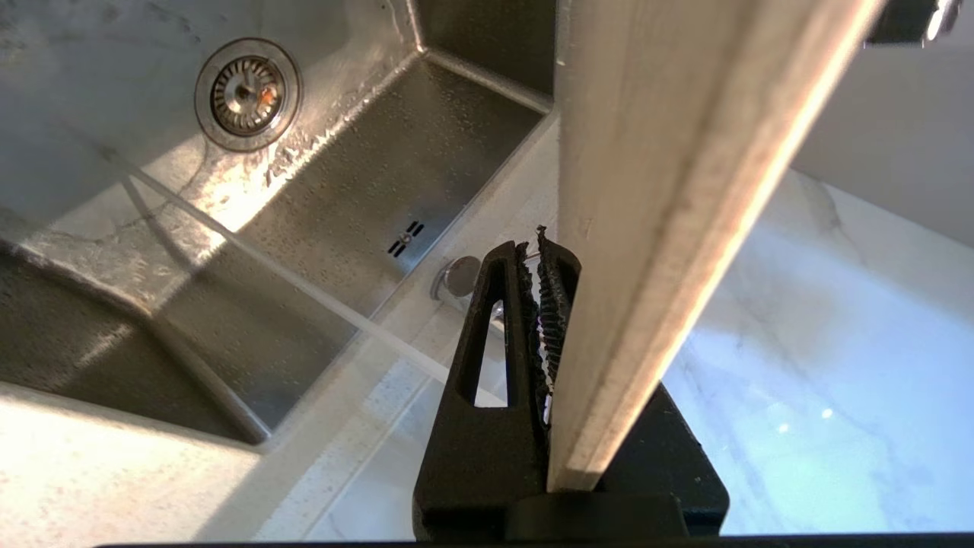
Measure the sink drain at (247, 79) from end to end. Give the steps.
True size ≈ 11.4 cm
Edge pixels: (247, 39), (247, 151)
Size in pixels = 151 − 39 = 112 px
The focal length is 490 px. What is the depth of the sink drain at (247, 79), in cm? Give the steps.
Depth = focal length × true size / size in pixels = 490 × 11.4 / 112 = 49.9 cm
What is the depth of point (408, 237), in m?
0.56
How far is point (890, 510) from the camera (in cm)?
48.7
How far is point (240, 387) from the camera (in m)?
0.49
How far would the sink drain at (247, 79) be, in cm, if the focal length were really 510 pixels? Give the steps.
Depth = focal length × true size / size in pixels = 510 × 11.4 / 112 = 51.9 cm
